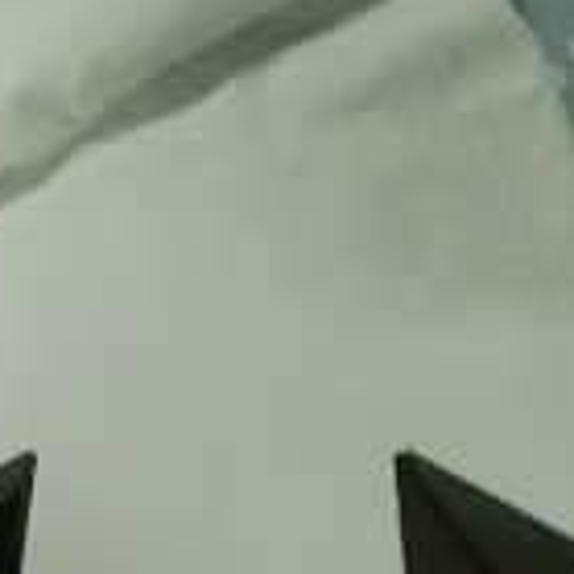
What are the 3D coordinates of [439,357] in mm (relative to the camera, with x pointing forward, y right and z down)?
(236, 37, 17)

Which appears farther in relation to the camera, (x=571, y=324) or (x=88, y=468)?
(x=88, y=468)

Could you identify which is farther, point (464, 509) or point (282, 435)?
point (282, 435)

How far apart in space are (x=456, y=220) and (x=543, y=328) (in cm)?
3.2

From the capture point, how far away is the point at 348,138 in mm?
239

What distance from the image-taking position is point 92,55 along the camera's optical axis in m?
0.28

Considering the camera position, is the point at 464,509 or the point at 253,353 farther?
the point at 253,353

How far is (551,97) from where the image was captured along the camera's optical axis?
0.21m

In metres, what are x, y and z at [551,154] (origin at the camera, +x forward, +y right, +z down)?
(0.209, 0.056, -0.028)

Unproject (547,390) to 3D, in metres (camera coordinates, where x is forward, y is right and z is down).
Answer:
(0.219, 0.058, 0.023)

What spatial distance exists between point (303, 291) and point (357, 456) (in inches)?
1.84

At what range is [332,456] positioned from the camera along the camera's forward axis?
10.32 inches

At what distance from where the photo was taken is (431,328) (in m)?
0.24

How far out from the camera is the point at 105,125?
0.962 feet

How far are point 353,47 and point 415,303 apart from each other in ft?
0.21

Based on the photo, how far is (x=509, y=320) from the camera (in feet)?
0.73

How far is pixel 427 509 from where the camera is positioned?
177 mm

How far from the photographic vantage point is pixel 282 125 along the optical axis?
25.1 centimetres

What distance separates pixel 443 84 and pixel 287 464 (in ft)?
0.38

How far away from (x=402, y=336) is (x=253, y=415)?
5.9 centimetres

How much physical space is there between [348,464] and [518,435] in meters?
0.05
